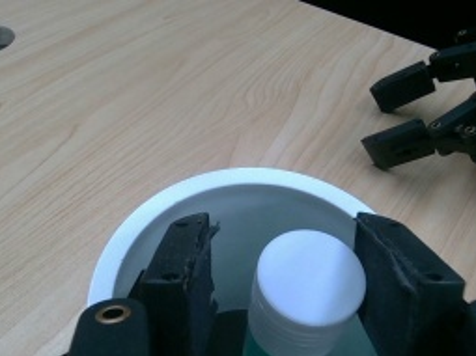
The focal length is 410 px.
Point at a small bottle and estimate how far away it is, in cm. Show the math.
Position in the image: (310, 280)
Endpoints: (252, 299), (331, 349)
Size in the image = sqrt((331 - 252)^2 + (349 - 299)^2) = 93 px
True size ≈ 2.1 cm
Distance = focal length * true size / size in the image = 410 * 2.1 / 93 = 9.3 cm
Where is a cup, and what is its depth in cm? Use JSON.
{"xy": [264, 202], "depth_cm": 13.2}
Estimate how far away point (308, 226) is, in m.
0.127
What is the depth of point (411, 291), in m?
0.071
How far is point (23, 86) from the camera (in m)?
0.306
